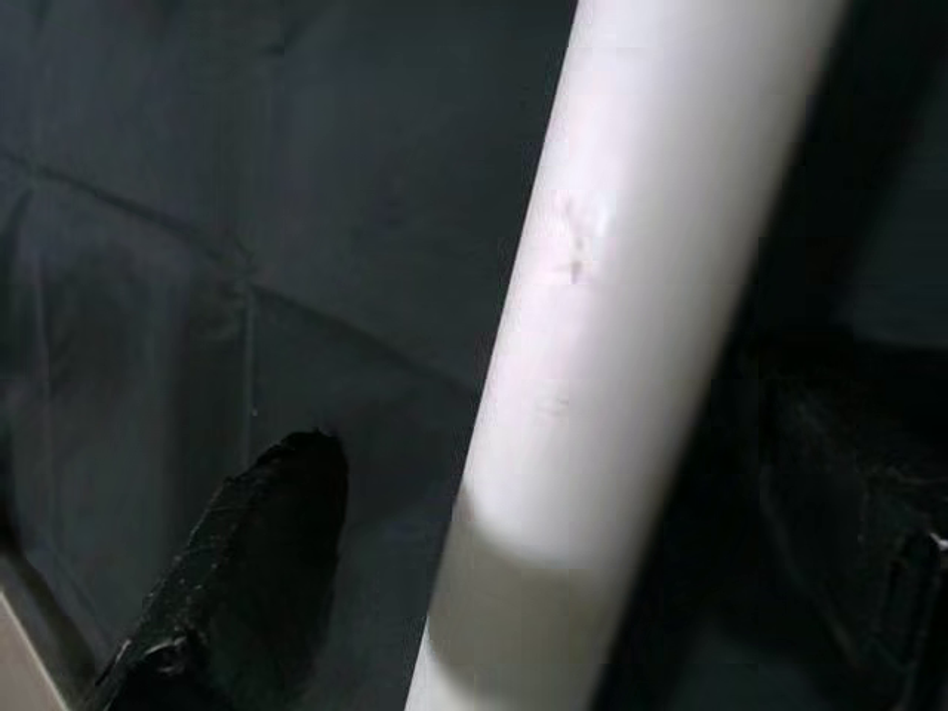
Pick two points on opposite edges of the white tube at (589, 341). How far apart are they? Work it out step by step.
Physical size ≈ 3.1 cm
Edge pixels: (505, 311), (706, 383)
Size in pixels = sqrt((706 - 505)^2 + (383 - 311)^2) = 214 px
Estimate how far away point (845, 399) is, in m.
0.079
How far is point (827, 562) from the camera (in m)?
0.073
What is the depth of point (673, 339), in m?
0.078
